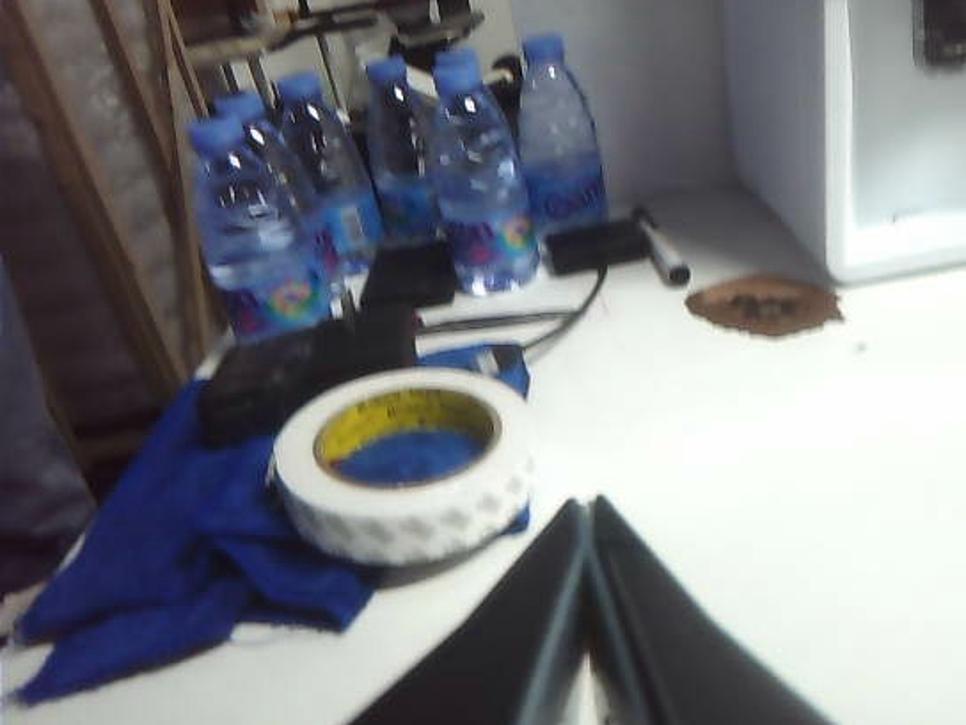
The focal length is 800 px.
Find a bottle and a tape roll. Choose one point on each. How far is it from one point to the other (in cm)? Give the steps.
Bottle: at (258, 251), depth ≈ 54.2 cm
Tape roll: at (412, 517), depth ≈ 33.2 cm
Difference across the image ≈ 19.6 cm
Depth difference = 54.2 - 33.2 = 21.0 cm
Total distance = √(difference across the image² + depth difference²) = √(19.6² + 21.0²) = 28.7 cm
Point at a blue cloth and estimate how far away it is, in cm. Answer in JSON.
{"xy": [190, 553], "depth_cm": 37.5}
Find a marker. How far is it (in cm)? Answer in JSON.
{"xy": [668, 263], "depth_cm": 58.3}
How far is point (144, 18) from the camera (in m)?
2.294
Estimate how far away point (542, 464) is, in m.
0.418
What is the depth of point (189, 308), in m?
2.162
